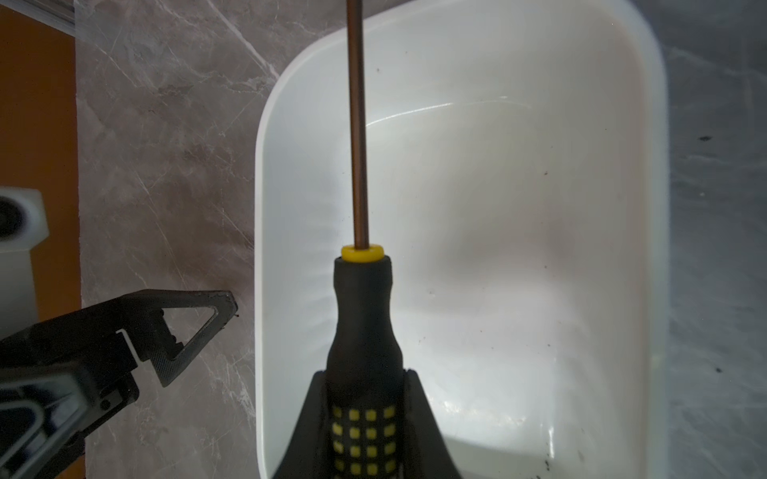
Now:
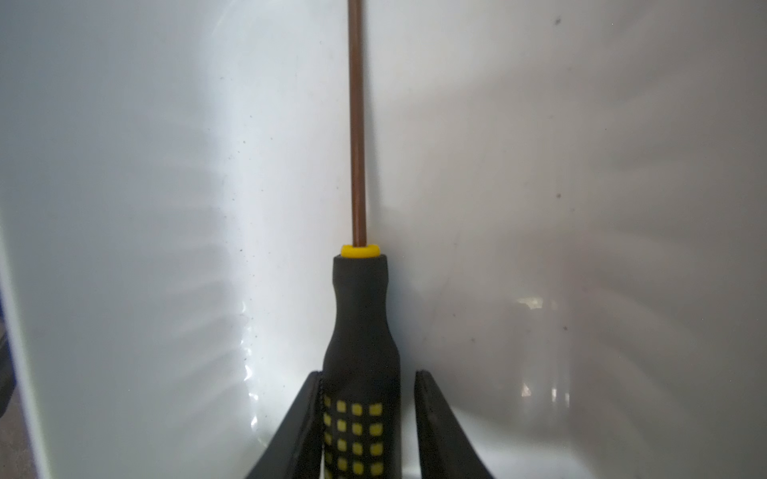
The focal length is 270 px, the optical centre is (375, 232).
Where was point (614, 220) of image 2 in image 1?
[577, 284]
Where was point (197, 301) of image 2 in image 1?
[320, 307]
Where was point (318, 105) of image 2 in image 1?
[404, 197]
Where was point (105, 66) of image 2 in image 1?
[299, 176]
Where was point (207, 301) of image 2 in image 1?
[324, 307]
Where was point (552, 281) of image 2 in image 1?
[541, 316]
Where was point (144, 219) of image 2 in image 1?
[304, 257]
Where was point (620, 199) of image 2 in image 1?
[580, 272]
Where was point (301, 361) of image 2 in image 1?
hidden
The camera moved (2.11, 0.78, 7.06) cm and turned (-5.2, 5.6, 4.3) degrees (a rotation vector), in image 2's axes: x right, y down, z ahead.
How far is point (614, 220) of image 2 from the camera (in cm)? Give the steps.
Same point in image 1: (577, 284)
Lens distortion: small
Without the rotation = (577, 284) rotated by (5.2, -5.6, -4.3) degrees = (539, 243)
Parallax in x = 539 - 614 = -75 px
Pixels from centre = 539 - 375 = 164 px
Depth = (focal length · move right - pixels from centre · move ahead) / parallax = (270 · 2.11 - 164 · 7.06) / (-75) = (569.7 - 1157.84) / (-75) = -588.14 / (-75) = 7.8 cm
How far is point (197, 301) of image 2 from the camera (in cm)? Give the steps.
Same point in image 1: (320, 307)
Lens distortion: small
Without the rotation = (320, 307) rotated by (5.2, -5.6, -4.3) degrees = (298, 288)
Parallax in x = 298 - 197 = 101 px
Pixels from centre = 298 - 375 = -77 px
Depth = (focal length · move right - pixels from centre · move ahead) / parallax = (270 · 2.11 - (-77) · 7.06) / 101 = (569.7 - (-543.62)) / 101 = 1113.32 / 101 = 11.0 cm
